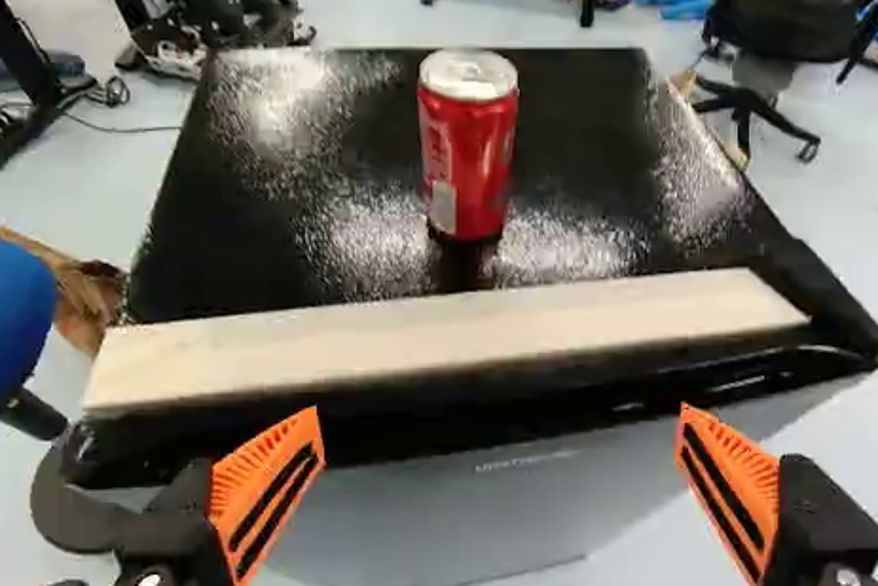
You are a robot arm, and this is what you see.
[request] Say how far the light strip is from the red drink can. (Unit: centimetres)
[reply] 11.6
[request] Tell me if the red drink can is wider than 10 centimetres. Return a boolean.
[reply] false
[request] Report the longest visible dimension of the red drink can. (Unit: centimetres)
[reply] 11.8
